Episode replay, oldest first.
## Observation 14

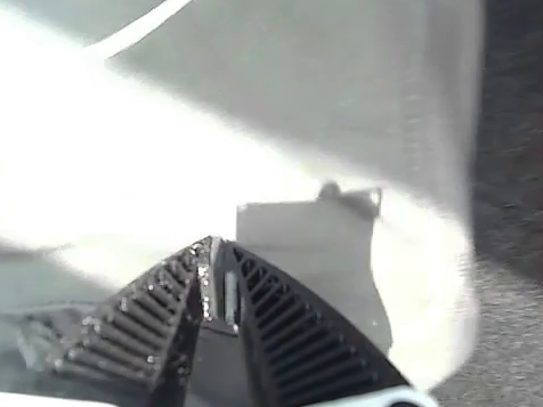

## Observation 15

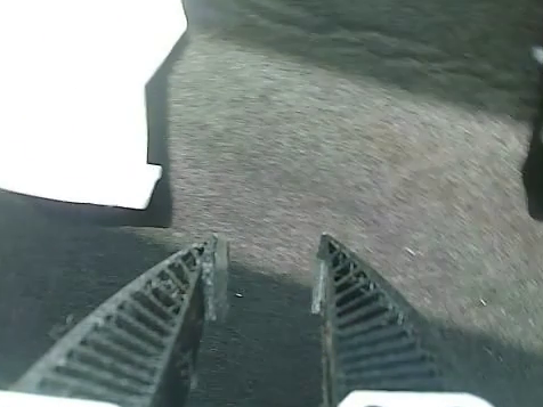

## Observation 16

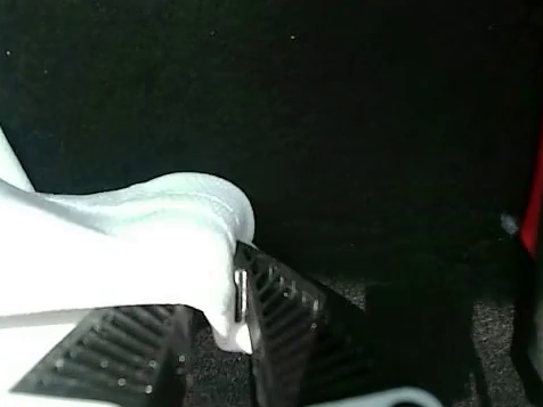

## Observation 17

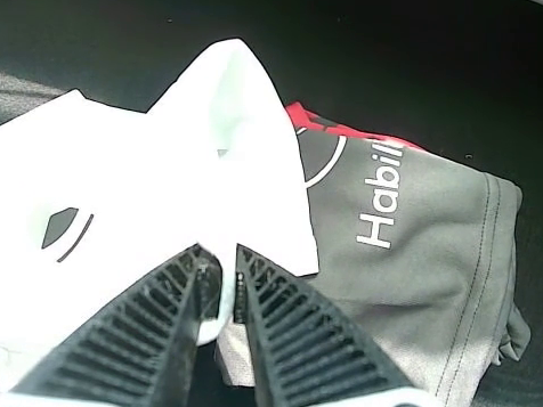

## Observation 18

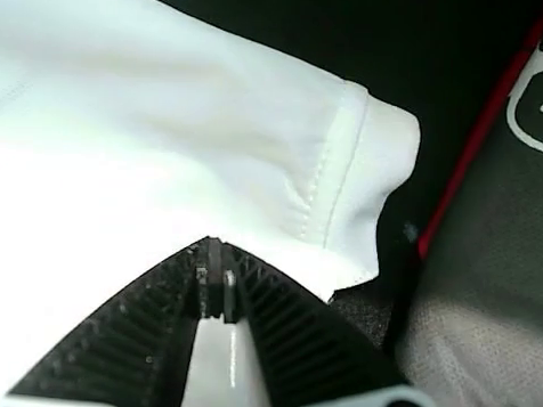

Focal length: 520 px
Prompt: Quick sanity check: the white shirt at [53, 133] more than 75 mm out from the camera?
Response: Yes

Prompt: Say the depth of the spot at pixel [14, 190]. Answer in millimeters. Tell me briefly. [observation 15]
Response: Maybe 244 mm.

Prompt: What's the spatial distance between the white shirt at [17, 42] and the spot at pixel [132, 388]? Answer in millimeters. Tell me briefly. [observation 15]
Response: About 198 mm apart.

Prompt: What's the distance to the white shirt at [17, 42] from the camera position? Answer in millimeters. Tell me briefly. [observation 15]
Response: About 227 mm.

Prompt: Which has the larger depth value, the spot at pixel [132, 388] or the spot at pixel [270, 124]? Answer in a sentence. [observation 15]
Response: The spot at pixel [270, 124] is the farther one.

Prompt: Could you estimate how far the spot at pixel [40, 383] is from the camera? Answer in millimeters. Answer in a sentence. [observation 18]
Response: I'd say 83 mm.

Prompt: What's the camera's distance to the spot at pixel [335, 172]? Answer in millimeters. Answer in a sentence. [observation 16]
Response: The camera is 179 mm from the spot at pixel [335, 172].

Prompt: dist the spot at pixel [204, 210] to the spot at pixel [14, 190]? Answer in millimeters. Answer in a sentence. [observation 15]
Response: I'd say 93 mm.

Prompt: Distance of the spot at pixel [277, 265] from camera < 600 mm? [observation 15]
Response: Yes

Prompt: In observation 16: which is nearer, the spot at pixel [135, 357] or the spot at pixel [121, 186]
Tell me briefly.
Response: Closer: the spot at pixel [135, 357]

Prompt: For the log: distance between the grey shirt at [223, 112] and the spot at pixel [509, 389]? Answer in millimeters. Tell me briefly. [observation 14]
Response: roughly 148 mm

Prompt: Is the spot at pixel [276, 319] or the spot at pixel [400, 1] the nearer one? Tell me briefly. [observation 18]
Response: Looks like the spot at pixel [276, 319].

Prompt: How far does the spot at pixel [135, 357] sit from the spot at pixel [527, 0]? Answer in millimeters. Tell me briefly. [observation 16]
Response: 152 mm or so.

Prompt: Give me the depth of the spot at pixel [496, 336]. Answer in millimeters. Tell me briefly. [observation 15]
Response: Roughly 256 mm.

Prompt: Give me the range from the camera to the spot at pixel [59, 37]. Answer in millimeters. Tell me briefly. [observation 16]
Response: Estimated at 166 mm.

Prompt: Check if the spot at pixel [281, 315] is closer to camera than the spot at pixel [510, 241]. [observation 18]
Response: Yes

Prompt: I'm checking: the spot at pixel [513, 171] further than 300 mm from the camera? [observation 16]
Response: No

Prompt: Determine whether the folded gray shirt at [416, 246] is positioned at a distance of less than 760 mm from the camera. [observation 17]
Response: Yes

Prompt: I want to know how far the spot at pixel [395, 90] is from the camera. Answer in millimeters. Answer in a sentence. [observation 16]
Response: It's about 170 mm away.

